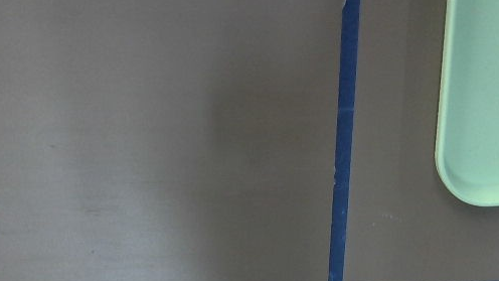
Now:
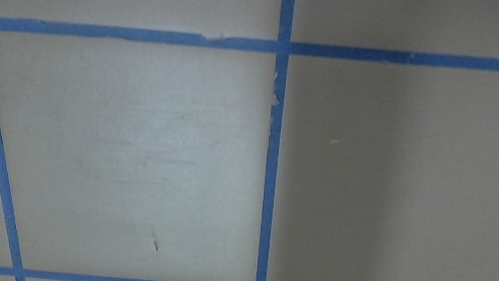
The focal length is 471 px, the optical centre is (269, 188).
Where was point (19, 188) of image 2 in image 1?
out of view
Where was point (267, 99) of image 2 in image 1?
out of view
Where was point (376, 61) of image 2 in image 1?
out of view
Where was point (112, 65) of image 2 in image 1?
out of view
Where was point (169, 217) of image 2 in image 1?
out of view
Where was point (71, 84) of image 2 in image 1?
out of view
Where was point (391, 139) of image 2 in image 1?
out of view
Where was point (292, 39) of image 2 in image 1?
out of view
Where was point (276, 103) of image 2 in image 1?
out of view
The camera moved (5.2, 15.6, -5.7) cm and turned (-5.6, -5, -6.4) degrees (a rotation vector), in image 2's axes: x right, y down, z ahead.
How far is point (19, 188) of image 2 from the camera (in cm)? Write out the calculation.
Same point in image 1: out of view, so can't triangulate
Depth ≈ 42.2 cm
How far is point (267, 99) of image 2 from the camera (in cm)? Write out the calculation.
Same point in image 1: out of view, so can't triangulate
Depth ≈ 38.4 cm
